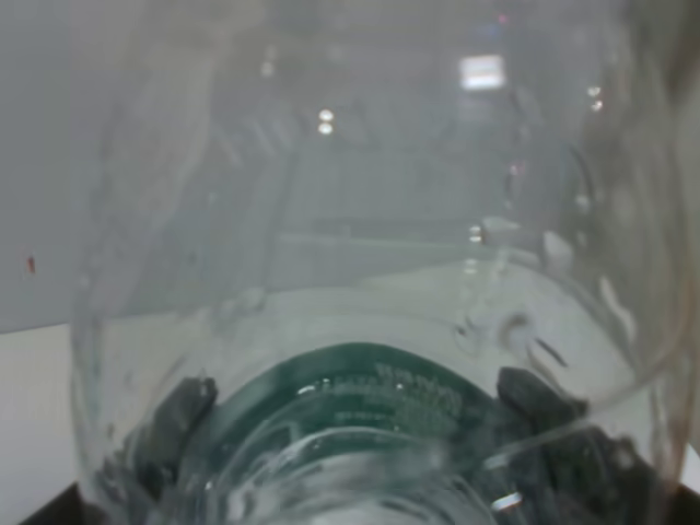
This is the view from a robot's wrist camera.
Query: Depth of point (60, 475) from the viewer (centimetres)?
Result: 27.0 cm.
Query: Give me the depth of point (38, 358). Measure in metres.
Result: 0.318 m.
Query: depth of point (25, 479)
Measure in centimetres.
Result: 26.6 cm.
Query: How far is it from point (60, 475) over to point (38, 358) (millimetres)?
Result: 70 mm.
